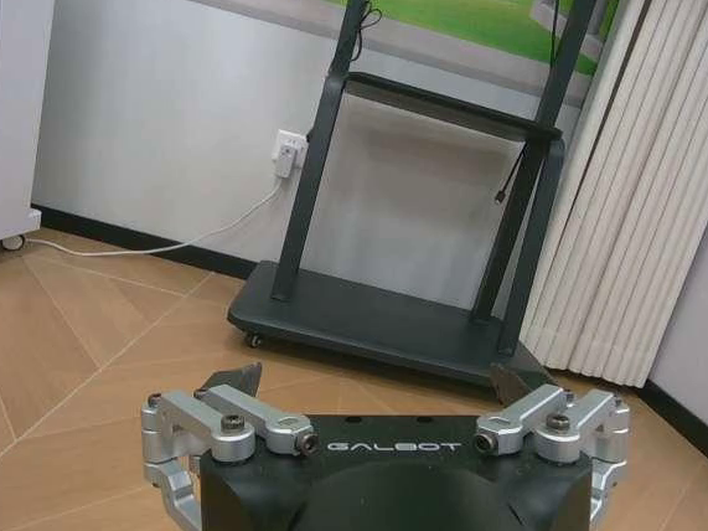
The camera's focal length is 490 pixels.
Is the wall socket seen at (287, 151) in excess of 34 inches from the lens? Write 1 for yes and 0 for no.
1
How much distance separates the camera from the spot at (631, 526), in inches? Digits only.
29.6
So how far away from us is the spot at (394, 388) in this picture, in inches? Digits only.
39.1
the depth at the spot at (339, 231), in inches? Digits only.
53.7
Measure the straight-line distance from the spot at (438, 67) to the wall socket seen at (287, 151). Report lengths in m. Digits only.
0.454
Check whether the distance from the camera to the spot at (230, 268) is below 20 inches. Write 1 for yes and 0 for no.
0
